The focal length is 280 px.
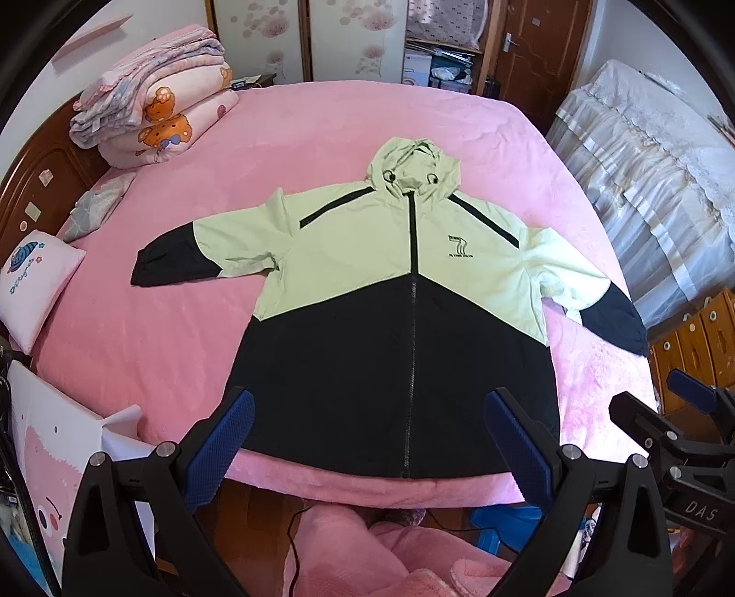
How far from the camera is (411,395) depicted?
1.389ft

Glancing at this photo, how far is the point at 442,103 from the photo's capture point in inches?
42.22

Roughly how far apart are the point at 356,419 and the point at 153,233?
72.5 cm

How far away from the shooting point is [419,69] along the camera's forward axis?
1687 millimetres

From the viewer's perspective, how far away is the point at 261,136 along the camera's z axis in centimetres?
86.1

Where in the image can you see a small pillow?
(36, 285)

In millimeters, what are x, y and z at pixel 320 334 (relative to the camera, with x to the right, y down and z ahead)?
(-78, 38, 471)

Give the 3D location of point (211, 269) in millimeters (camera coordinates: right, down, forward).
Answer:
(-333, -90, 541)

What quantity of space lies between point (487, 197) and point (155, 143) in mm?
1258

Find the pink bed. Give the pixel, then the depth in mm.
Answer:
(150, 340), 461 mm

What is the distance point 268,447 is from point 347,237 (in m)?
0.42

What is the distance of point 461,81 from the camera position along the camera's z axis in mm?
1721

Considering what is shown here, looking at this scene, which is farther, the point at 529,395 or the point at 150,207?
the point at 150,207

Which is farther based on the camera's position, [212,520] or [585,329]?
[212,520]

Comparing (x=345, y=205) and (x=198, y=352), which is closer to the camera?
(x=198, y=352)

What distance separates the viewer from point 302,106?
39.71 inches

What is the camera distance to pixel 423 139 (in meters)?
0.77

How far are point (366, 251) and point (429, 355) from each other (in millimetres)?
240

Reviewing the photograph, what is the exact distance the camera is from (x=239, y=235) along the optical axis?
0.58 m
